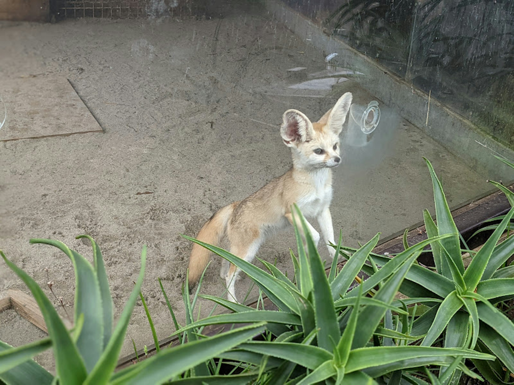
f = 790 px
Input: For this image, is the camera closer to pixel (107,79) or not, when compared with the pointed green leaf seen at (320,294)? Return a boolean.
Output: false
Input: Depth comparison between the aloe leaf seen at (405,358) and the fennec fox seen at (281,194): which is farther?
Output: the fennec fox
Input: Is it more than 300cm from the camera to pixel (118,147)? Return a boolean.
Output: false
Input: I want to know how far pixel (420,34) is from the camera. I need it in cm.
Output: 173cm
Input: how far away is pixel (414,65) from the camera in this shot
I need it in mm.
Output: 1748mm
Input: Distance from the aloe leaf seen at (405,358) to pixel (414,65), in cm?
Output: 99cm
